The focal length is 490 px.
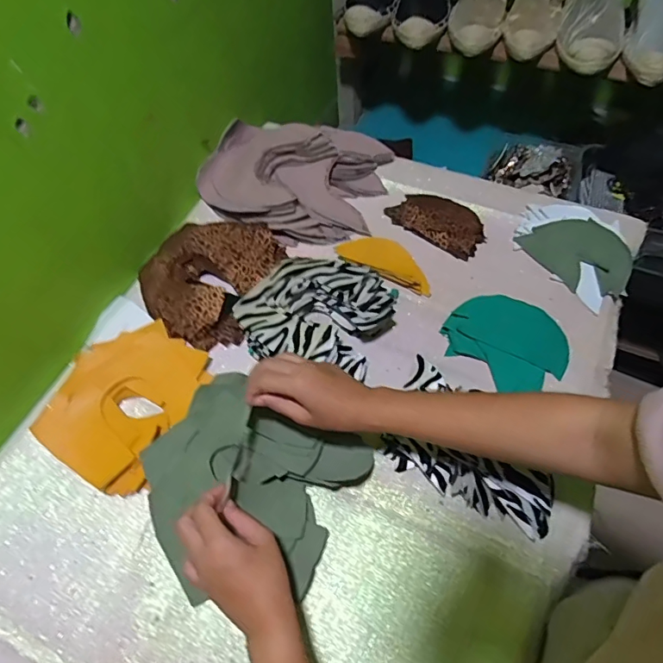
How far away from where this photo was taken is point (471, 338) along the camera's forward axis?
0.603 m

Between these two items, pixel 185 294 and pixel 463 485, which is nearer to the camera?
pixel 463 485

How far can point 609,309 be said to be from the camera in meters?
0.633

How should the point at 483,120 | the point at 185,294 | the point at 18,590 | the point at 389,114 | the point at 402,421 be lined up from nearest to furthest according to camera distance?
the point at 402,421
the point at 18,590
the point at 185,294
the point at 389,114
the point at 483,120

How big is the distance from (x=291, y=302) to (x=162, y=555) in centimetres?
31.9

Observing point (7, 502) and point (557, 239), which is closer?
point (7, 502)

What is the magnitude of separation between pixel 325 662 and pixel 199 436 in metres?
0.245

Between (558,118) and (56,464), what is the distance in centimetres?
117.6

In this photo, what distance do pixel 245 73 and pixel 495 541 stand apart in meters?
0.756

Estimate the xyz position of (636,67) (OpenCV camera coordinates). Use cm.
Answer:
(41.8, -36.2, 66.7)

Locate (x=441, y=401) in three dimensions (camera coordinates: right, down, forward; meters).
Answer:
(0.098, 0.062, 0.438)

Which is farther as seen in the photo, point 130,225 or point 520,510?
point 130,225

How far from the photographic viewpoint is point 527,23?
0.714m

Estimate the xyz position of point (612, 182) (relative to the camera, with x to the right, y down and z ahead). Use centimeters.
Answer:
(45.9, -24.4, 79.9)

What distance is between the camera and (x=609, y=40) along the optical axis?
2.204ft

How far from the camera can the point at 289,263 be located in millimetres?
649

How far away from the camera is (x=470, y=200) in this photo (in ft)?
2.381

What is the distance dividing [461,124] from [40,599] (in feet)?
4.072

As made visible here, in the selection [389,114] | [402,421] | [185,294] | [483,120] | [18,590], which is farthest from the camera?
[483,120]

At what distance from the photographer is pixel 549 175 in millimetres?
846

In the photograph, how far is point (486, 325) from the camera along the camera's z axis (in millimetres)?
606

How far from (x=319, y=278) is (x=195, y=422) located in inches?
8.88

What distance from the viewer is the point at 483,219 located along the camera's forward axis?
2.320 ft
